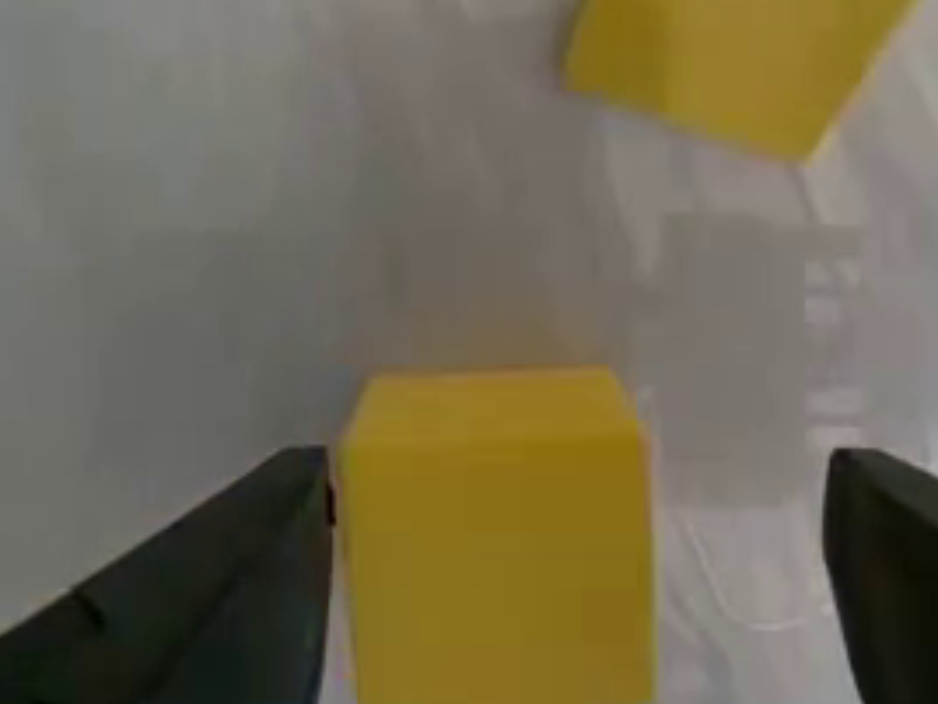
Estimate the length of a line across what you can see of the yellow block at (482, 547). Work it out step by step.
True span ≈ 2.8 cm
Endpoints: (346, 553), (653, 541)
Span in pixels = √((653 - 346)² + (553 - 541)²) = 307 px
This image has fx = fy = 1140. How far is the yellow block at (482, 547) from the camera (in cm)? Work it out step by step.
Distance from the camera = focal length × true span / span in pixels = 1140 × 2.8 / 307 = 10.4 cm
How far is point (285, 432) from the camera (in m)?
0.136
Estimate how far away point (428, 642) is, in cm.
10.6
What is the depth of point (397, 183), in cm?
13.1
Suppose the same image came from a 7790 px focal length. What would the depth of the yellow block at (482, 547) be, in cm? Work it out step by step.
Distance from the camera = focal length × true span / span in pixels = 7790 × 2.8 / 307 = 71.0 cm
